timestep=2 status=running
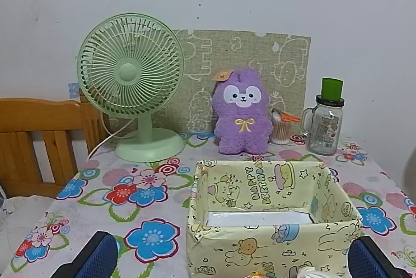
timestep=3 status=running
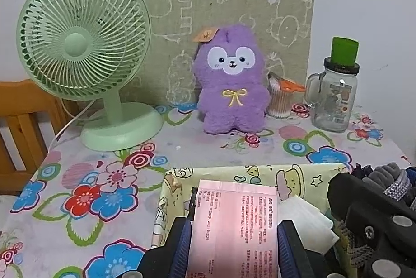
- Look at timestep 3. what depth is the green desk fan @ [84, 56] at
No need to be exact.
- It's roughly 0.34 m from the lens.
